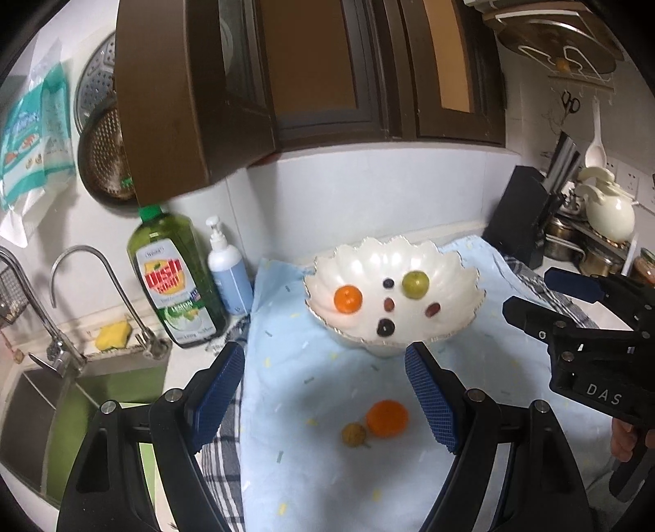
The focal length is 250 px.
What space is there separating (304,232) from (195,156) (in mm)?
353

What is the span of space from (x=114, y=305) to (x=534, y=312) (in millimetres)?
672

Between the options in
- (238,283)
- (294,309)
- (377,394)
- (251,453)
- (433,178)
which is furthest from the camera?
(433,178)

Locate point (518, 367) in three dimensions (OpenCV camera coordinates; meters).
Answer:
(0.277, 0.128, 0.264)

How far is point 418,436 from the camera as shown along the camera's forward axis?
8.97 inches

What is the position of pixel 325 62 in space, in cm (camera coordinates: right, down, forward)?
(0.2, -49.8, 42.1)

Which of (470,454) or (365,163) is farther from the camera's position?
(365,163)

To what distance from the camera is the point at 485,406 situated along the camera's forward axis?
0.063 m

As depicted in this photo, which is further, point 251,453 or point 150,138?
point 251,453

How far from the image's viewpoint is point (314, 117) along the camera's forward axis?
0.488m

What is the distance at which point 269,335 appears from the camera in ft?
1.298

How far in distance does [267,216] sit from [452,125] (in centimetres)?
50.2

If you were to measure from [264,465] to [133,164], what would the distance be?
0.299 metres

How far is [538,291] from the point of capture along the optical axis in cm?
39.0

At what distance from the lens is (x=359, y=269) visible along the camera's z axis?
480 mm

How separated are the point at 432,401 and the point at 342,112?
60.1 cm

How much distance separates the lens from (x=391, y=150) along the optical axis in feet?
1.393

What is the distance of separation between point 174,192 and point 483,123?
2.471 feet

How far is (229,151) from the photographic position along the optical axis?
6.25 inches

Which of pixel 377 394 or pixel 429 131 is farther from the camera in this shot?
pixel 429 131

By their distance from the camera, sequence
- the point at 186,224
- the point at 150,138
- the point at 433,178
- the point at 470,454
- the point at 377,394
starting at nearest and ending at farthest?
the point at 470,454 → the point at 150,138 → the point at 377,394 → the point at 186,224 → the point at 433,178

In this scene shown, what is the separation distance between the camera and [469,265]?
478mm

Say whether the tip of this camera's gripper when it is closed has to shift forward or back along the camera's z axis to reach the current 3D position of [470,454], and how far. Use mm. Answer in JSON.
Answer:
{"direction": "back", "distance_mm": 84}

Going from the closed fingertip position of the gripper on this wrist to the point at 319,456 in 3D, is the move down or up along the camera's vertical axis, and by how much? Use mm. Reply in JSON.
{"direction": "down", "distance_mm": 158}

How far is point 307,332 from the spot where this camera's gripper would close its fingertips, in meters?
0.268

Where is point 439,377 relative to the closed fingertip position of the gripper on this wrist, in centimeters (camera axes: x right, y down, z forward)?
(4.4, 0.3, -4.7)

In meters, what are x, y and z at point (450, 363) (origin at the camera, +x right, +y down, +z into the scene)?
(0.173, 0.118, 0.303)
